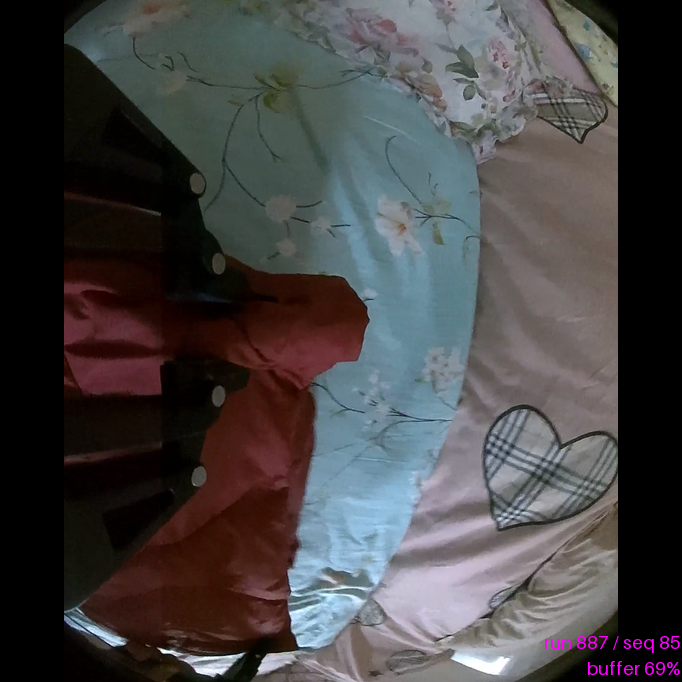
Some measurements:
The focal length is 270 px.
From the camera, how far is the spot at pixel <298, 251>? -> 8.9 inches.
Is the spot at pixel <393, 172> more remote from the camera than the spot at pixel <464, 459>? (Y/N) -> N.
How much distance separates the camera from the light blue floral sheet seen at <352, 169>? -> 8.9 inches.
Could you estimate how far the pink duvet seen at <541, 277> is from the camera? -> 9.8 inches.
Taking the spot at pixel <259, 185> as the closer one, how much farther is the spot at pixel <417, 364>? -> 4.5 inches.
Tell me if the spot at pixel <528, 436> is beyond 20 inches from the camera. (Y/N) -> N.
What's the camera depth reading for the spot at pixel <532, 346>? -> 10.2 inches.
